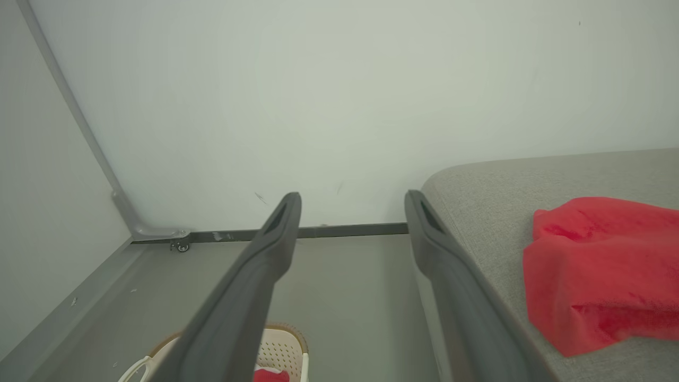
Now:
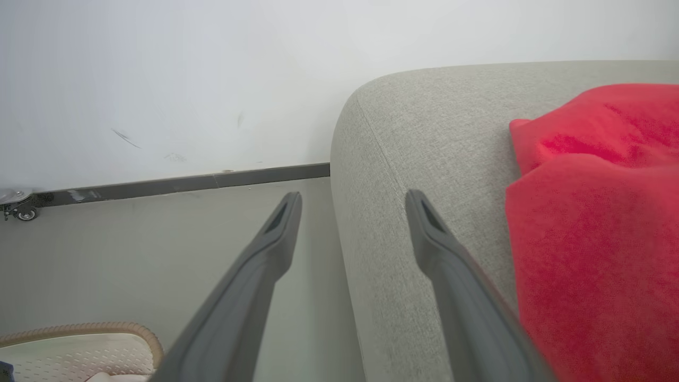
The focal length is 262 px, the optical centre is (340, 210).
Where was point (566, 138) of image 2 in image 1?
[555, 226]
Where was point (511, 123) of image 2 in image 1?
[535, 212]
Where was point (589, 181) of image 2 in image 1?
[552, 248]
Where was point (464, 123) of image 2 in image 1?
[507, 209]
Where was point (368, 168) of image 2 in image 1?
hidden
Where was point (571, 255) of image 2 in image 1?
[544, 280]
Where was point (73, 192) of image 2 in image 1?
[216, 233]
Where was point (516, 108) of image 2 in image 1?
[543, 200]
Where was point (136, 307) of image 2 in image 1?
hidden
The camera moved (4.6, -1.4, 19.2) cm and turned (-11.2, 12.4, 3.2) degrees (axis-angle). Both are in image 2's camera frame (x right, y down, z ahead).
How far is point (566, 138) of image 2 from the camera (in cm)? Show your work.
Same point in image 1: (555, 226)
Lens distortion: small
Corrected for the turn = (555, 226) rotated by (11.2, -12.4, -3.2) degrees = (474, 167)
Shift in x = 474 - 566 = -92 px
Pixels from centre = 474 - 340 = 134 px
Depth = (focal length × move right - pixels from centre × move ahead) / shift = (262 × 4.6 - 134 × 19.2) / (-92) = (1205.2 - 2572.8) / (-92) = -1367.6 / (-92) = 14.9 cm
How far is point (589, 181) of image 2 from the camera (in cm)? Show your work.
Same point in image 1: (552, 248)
Lens distortion: too large to triangulate
Estimated depth ≈ 11.1 cm
